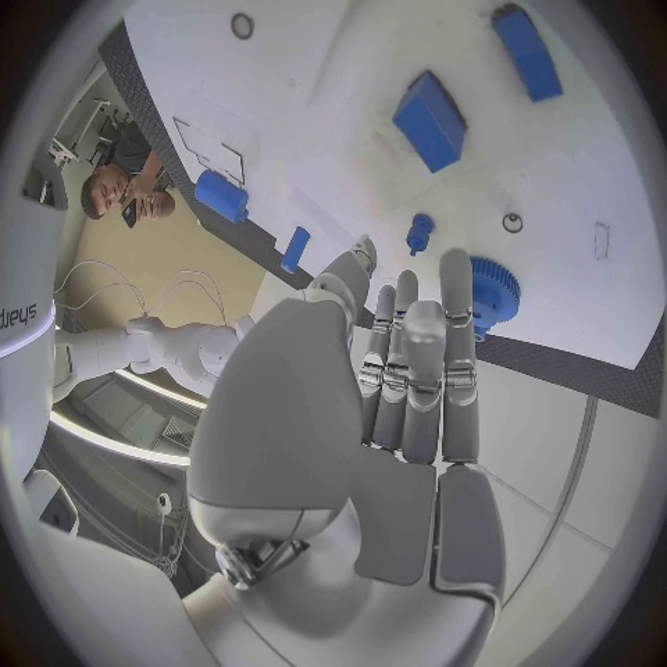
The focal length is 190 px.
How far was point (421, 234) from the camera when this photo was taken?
95mm

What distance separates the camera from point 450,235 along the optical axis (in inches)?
3.79

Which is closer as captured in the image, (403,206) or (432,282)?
(403,206)

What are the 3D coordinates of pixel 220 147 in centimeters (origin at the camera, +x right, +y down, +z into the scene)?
(-8.4, -10.8, 9.6)

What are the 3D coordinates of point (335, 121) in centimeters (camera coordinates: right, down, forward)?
(-0.1, -8.4, 7.1)

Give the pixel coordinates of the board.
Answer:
(277,85)

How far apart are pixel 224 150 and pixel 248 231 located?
283mm

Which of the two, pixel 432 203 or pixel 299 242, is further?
pixel 299 242

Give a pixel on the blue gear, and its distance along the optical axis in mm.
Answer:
(489, 291), 98 mm

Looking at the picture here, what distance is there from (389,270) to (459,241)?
3.32 inches

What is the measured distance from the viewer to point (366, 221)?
131mm

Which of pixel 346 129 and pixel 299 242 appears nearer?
pixel 346 129

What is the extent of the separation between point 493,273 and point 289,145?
14.3 cm

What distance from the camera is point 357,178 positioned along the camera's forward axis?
98 millimetres

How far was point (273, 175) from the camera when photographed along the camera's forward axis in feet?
0.44

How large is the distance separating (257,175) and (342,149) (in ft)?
0.34

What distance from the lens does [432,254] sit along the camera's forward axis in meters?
0.12

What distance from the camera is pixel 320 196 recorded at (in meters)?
0.13

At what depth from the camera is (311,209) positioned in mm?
151
